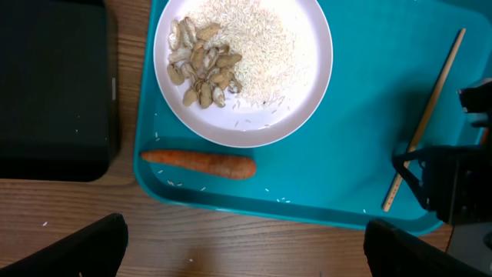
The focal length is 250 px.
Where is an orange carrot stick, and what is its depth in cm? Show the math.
Location: (224, 165)
Edge pixels: (141, 157), (255, 169)
Span in the image = √((255 - 141)² + (169 - 157)²) = 115 px
Real span ≈ 12.5 cm
Depth = focal length · real span / span in the image = 250 · 12.5 / 115 = 27.2 cm
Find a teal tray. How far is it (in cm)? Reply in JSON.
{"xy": [327, 171], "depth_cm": 31.7}
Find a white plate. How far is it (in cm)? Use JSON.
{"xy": [244, 127], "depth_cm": 29.0}
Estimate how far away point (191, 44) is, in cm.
25.4
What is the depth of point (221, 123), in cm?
28.7
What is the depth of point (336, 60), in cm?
28.7
